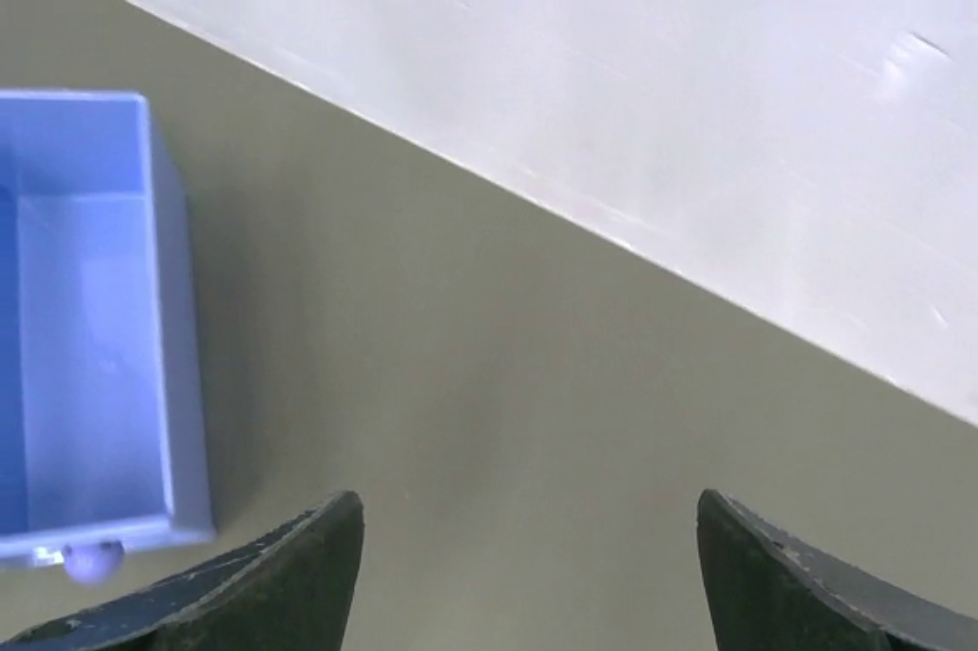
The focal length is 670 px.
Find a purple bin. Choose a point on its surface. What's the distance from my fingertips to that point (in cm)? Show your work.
Where the fingertips would meet: pixel (528, 505), depth ~ 14.9 cm
Purple bin: pixel (94, 326), depth ~ 29.6 cm
Ahead = object depth - fingertip depth = 29.6 - 14.9 = 14.7 cm
Right of the fingertips ~ -19.9 cm
Down from the fingertips ~ -6.0 cm
Total distance = sqrt(ahead**2 + right**2 + down**2) = sqrt(14.7**2 + (-19.9)**2 + (-6.0)**2) = 25.5 cm
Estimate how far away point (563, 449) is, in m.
0.330
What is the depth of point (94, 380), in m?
0.292
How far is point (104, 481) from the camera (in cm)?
28.5
